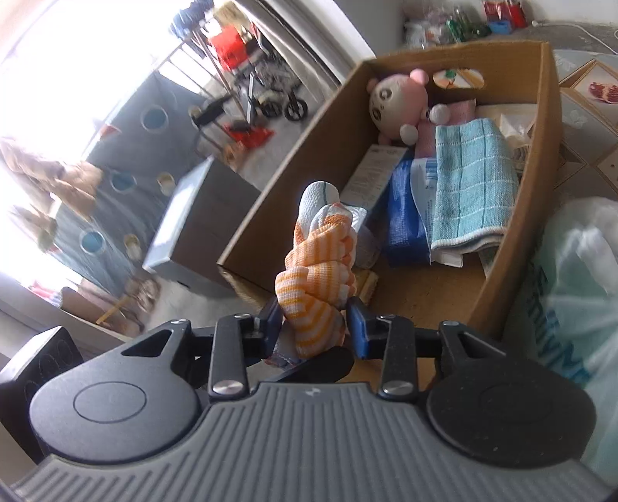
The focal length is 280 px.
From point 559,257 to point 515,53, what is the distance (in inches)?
9.57

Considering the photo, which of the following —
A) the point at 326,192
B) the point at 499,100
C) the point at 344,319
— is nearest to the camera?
the point at 344,319

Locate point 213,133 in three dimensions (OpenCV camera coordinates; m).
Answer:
(-0.874, -0.877, 2.301)

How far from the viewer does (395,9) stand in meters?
1.351

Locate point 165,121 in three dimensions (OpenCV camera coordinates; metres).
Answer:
(-1.230, -0.935, 2.037)

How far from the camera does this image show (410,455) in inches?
1.47

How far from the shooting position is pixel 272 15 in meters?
1.276

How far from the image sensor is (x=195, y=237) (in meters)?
1.210

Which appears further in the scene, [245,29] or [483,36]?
[245,29]

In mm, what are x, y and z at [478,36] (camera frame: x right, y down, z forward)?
(960, -1154, 1171)

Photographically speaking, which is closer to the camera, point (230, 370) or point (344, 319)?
point (230, 370)

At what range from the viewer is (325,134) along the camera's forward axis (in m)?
0.364

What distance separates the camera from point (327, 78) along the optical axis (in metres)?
1.611

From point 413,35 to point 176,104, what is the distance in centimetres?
189.5

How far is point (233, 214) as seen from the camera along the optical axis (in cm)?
140.7

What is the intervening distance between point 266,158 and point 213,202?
0.746 m

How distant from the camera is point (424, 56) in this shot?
0.309 m

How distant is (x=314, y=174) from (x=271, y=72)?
1737mm

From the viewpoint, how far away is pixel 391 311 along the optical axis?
27.6 cm

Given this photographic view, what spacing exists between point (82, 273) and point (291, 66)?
7.491 feet

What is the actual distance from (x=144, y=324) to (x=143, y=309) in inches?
5.57

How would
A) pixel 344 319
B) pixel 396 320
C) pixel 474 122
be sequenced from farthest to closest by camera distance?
pixel 474 122, pixel 344 319, pixel 396 320

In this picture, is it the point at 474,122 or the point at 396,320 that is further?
the point at 474,122
